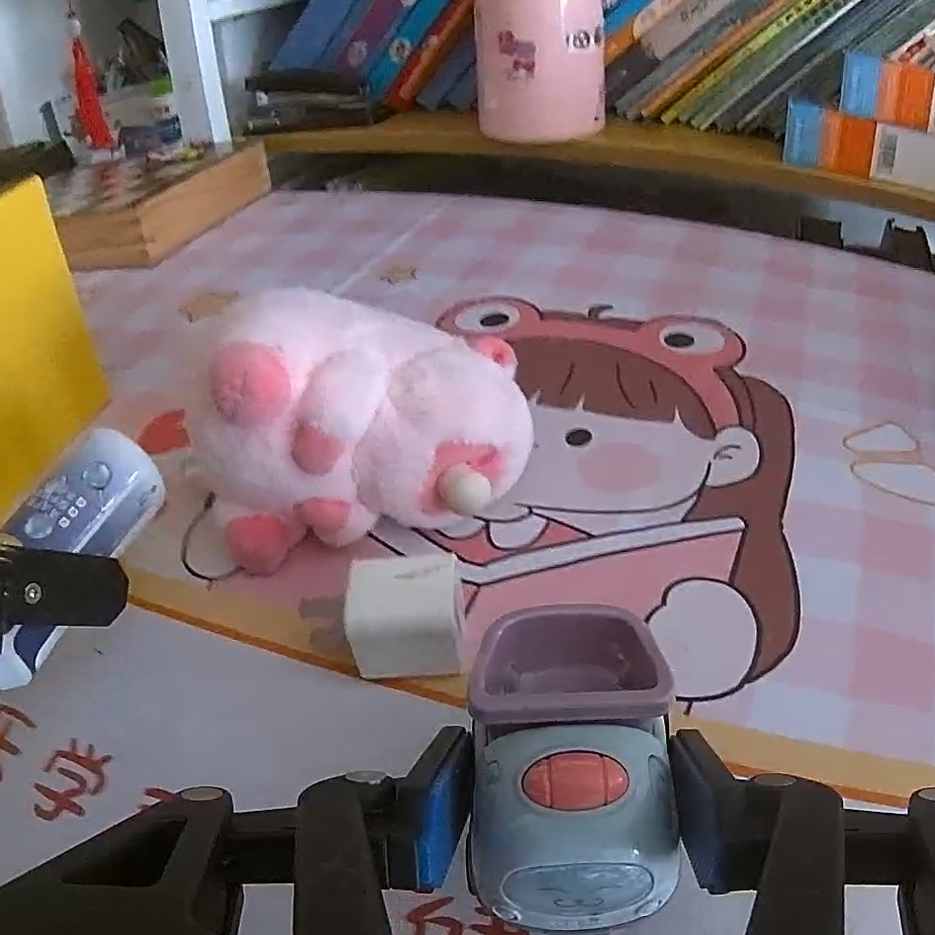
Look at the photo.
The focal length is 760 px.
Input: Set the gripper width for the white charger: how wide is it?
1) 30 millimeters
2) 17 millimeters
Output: 1
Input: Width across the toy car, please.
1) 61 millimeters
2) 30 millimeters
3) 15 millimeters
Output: 2
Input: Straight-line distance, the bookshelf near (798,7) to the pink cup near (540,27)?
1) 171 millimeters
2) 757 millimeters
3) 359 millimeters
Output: 1
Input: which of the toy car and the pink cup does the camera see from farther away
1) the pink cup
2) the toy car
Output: 1
